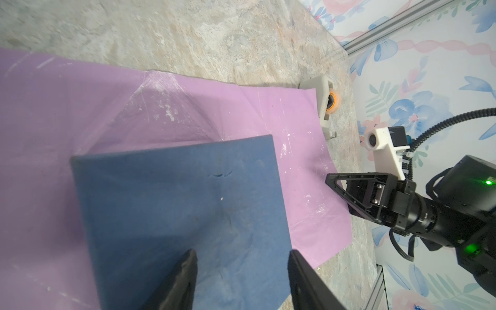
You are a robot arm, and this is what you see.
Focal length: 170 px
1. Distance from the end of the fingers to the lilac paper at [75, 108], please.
15.2 centimeters.
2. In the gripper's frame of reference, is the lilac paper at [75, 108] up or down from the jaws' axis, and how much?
6.2 centimeters up.
